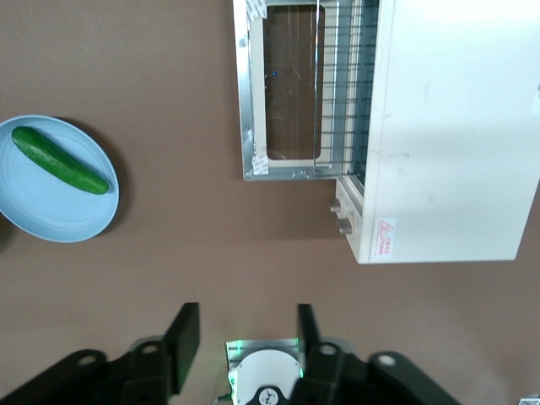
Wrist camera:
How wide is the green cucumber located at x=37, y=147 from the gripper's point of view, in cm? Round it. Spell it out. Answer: four centimetres
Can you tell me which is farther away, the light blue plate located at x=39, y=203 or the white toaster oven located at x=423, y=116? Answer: the light blue plate
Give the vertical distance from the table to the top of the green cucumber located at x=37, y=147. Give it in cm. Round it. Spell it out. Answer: four centimetres
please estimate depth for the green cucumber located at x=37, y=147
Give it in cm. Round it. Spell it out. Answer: fifty-one centimetres
